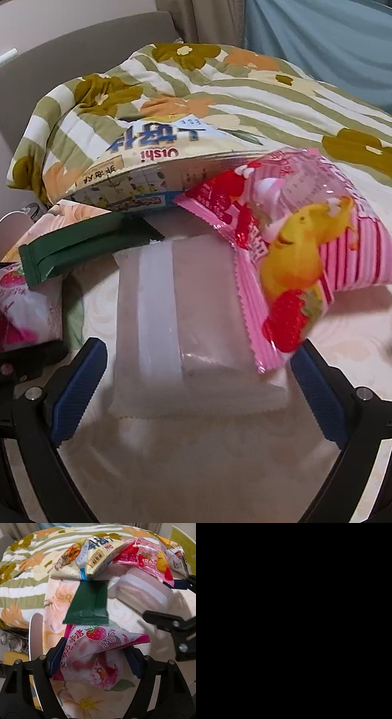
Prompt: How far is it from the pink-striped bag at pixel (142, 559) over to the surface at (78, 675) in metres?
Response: About 0.181m.

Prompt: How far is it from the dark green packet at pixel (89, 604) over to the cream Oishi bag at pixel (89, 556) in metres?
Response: About 0.059m.

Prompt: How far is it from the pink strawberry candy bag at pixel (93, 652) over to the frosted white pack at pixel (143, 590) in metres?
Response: About 0.099m.

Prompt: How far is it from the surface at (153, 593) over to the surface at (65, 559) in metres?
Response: About 0.152m.

